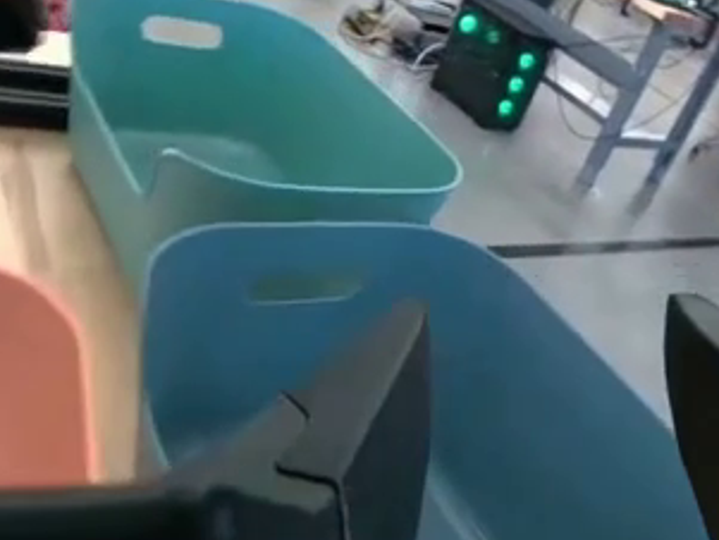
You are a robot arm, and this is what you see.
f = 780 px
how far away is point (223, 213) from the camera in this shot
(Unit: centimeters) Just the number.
38.5

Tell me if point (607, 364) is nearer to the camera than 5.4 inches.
No.

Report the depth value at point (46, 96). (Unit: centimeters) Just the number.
58.6

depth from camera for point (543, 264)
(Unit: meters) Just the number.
2.588

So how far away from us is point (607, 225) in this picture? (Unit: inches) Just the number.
118.6

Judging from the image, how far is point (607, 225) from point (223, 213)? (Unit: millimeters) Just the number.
2838

